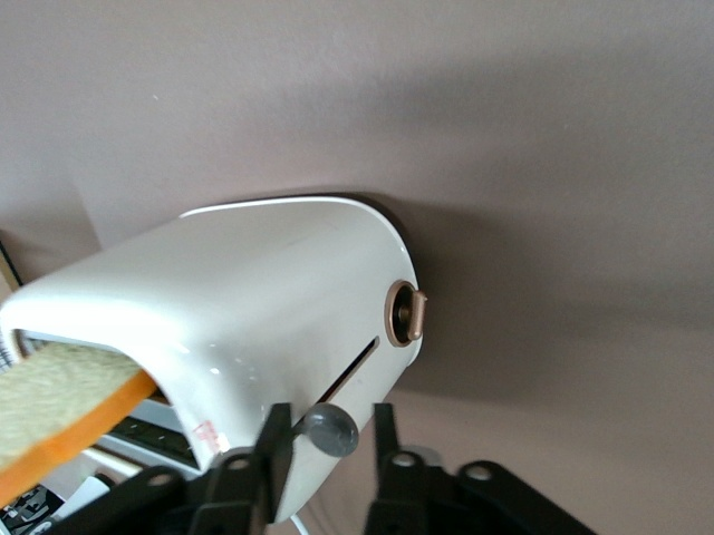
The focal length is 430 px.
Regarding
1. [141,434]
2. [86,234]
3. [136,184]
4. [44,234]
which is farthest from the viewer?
[44,234]

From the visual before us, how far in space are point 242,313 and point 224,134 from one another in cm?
19.6

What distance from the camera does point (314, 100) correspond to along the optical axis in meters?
0.28

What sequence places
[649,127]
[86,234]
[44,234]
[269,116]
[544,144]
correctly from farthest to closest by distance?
[44,234]
[86,234]
[269,116]
[544,144]
[649,127]

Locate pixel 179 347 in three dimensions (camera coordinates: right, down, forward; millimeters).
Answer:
(-72, 31, 168)

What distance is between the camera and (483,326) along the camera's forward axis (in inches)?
11.13

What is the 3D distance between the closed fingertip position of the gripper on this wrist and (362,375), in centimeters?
6.7

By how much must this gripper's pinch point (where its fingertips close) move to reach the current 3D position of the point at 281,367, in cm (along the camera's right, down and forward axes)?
(-2.3, -1.3, 2.2)

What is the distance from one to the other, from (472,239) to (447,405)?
0.14 meters

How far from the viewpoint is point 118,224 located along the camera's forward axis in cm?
44.4

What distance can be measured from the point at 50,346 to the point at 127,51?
233 millimetres

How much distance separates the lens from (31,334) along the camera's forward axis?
25.0 cm

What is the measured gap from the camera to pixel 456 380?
1.026ft

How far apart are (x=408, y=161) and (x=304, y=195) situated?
0.287ft

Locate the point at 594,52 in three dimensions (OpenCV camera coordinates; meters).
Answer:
(0.107, -0.099, 0.195)

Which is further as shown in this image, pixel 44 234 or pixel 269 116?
pixel 44 234

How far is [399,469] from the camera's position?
0.339 feet

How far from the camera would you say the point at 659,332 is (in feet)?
0.76

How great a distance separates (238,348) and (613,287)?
0.648ft

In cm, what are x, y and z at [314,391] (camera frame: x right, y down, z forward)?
(-2.1, 5.4, 18.8)

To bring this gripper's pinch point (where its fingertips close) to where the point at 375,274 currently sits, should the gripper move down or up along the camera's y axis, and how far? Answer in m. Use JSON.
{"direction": "up", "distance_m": 0.050}

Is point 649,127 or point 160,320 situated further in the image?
point 649,127

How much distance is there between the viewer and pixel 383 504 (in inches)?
3.32

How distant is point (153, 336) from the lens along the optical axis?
173 mm

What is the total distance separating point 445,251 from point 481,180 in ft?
0.17

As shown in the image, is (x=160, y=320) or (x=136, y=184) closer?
(x=160, y=320)

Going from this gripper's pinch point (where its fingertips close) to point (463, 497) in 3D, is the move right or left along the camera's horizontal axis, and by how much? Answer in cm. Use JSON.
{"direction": "right", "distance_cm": 3.3}
